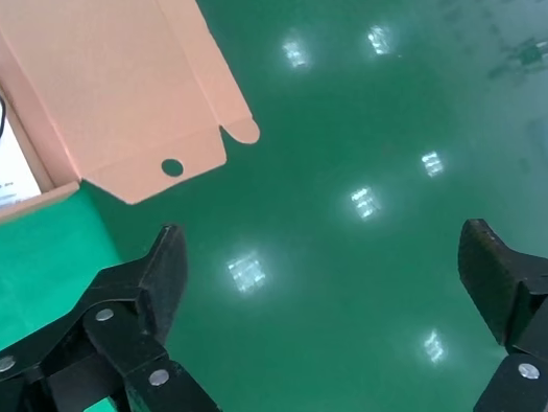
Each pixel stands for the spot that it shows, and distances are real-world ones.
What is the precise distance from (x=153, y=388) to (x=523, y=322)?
90mm

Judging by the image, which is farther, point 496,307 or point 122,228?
point 122,228

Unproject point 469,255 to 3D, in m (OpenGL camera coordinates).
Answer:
(0.063, -0.016, -0.143)

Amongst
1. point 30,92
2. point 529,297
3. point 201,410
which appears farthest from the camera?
point 30,92

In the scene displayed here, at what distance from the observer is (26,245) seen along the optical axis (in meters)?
0.439

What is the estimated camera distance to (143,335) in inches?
3.79

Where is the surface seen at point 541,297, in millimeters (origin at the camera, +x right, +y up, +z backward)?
(65, -22, -107)

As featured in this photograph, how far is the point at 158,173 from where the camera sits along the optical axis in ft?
1.608

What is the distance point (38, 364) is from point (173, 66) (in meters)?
0.470

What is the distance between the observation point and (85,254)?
1.548ft

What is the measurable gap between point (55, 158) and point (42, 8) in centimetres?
14.3

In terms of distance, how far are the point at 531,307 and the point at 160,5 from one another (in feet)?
1.704

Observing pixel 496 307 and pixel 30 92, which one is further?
pixel 30 92

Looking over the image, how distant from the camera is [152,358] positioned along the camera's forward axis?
89 millimetres

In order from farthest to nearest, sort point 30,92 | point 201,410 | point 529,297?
1. point 30,92
2. point 529,297
3. point 201,410

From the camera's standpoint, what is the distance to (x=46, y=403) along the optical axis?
0.094 meters

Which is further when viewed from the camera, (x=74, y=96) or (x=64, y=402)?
(x=74, y=96)

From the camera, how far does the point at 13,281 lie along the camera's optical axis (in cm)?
42.3

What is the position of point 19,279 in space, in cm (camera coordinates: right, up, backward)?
(-23.4, -6.8, -42.7)

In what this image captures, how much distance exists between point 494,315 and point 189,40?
0.494 metres

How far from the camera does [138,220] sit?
519 mm

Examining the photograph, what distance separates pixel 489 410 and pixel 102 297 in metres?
0.086

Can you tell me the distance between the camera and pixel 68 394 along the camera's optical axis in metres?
0.098
